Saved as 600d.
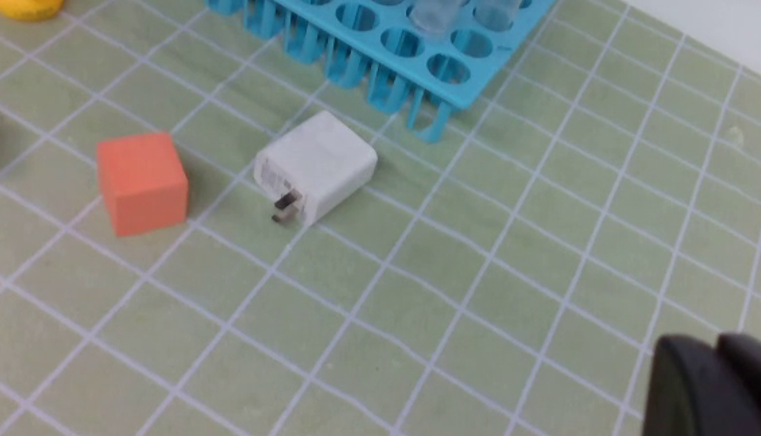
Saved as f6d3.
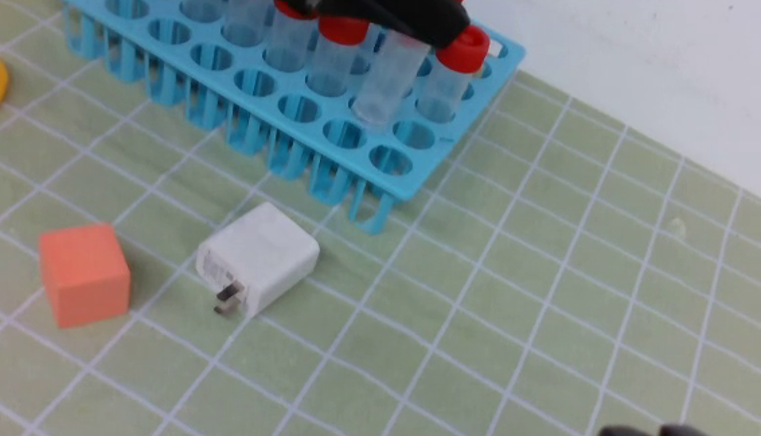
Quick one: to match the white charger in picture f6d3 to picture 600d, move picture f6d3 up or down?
up
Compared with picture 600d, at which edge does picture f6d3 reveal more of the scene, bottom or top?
top
